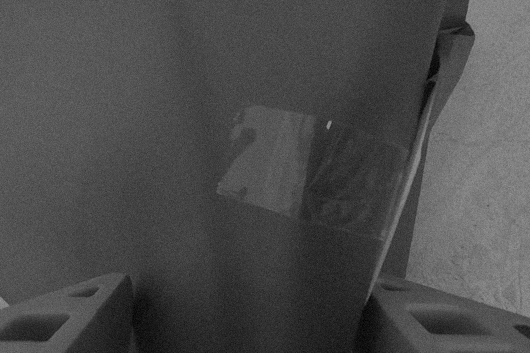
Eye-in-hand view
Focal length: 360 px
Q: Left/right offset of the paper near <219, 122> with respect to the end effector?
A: left 0.2 inches
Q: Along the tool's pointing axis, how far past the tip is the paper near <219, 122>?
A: 0.7 inches
